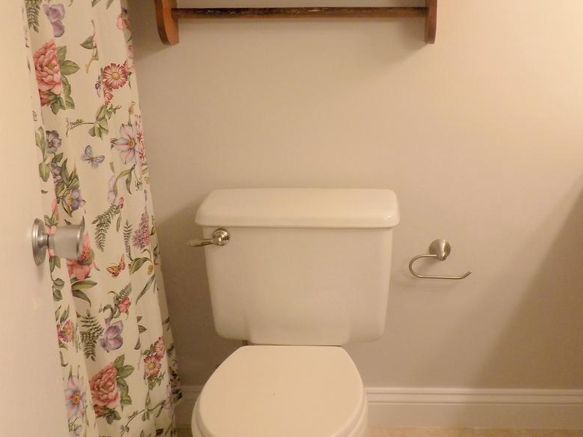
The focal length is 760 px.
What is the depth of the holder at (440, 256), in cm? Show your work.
Endpoints: (408, 271), (471, 272)
True span: about 16.5 cm
Span in the image = sqrt((471 - 408)^2 + (272 - 271)^2) = 63 px
Distance = focal length * true span / span in the image = 760 * 16.5 / 63 = 199.0 cm
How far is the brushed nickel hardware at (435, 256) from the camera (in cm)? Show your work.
Endpoints: (408, 272), (471, 272)
True span: about 16.5 cm
Span in the image = 471 - 408 = 63 px
Distance = focal length * true span / span in the image = 760 * 16.5 / 63 = 199.0 cm
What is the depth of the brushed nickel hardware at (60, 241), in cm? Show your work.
Endpoints: (30, 241), (84, 241)
True span: about 7.5 cm
Span in the image = 84 - 30 = 54 px
Distance = focal length * true span / span in the image = 760 * 7.5 / 54 = 105.6 cm
